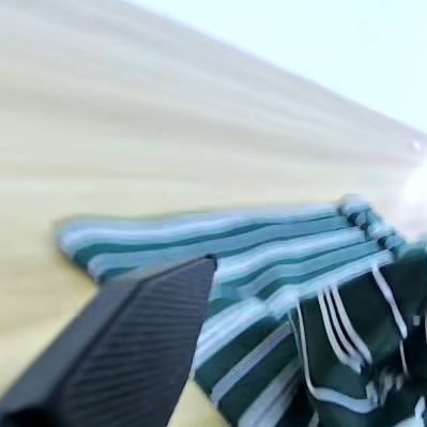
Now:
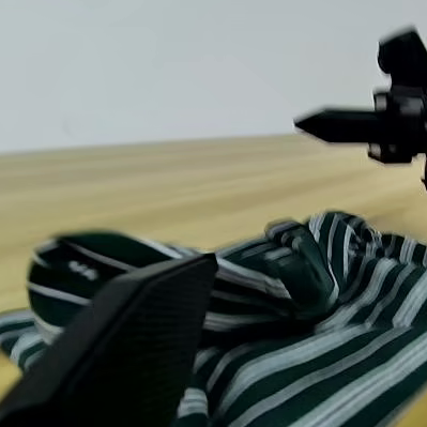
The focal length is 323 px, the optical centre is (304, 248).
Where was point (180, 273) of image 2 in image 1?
on the gripper
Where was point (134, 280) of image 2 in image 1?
on the gripper
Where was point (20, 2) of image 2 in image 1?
out of view
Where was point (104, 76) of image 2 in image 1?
out of view
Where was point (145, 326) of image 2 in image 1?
on the gripper
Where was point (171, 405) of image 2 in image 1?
on the gripper
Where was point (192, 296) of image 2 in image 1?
on the gripper
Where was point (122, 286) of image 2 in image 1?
on the gripper
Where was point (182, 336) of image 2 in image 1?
on the gripper
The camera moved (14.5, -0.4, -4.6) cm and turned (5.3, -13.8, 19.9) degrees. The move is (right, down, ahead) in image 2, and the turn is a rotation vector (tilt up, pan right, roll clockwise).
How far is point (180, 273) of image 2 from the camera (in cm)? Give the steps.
Same point in image 1: it moves with the camera, so can't triangulate
Estimated depth ≈ 7.7 cm
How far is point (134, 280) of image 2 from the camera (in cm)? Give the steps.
Same point in image 1: it moves with the camera, so can't triangulate
Estimated depth ≈ 6.7 cm
